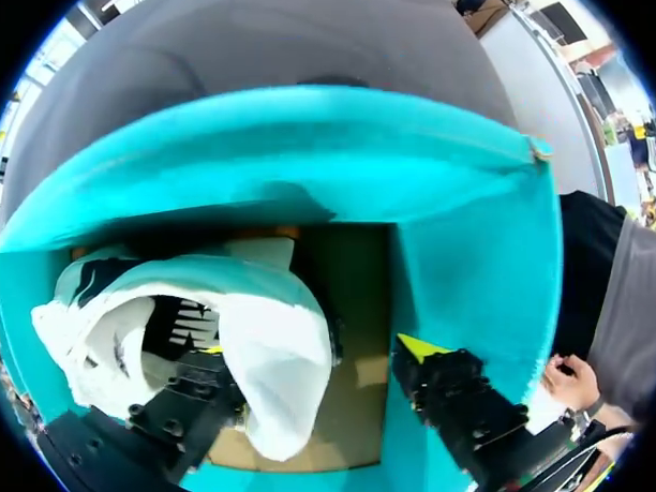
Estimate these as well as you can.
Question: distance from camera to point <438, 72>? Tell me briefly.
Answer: That's 18.5 cm.

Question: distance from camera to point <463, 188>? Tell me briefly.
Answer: That's 6.6 cm.

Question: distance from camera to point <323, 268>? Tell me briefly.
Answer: That's 16.8 cm.

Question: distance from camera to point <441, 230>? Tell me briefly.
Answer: That's 10.1 cm.

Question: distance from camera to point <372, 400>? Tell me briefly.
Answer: That's 17.5 cm.

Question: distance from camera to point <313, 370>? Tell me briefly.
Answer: That's 6.7 cm.

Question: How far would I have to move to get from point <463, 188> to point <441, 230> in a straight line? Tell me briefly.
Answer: 3.8 cm or so.

